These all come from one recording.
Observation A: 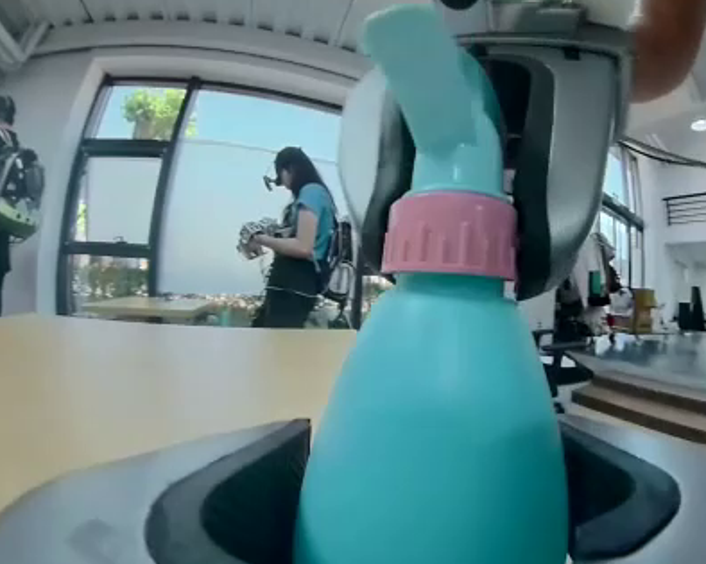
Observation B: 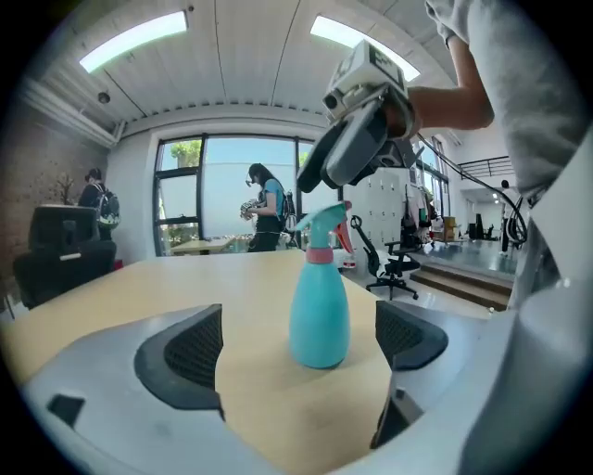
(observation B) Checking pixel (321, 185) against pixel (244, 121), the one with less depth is pixel (244, 121).
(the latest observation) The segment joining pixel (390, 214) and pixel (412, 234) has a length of 1.15 m.
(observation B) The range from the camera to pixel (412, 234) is 2.74 m.
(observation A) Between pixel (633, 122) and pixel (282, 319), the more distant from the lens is pixel (633, 122).
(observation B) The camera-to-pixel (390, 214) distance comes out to 2.25 m.
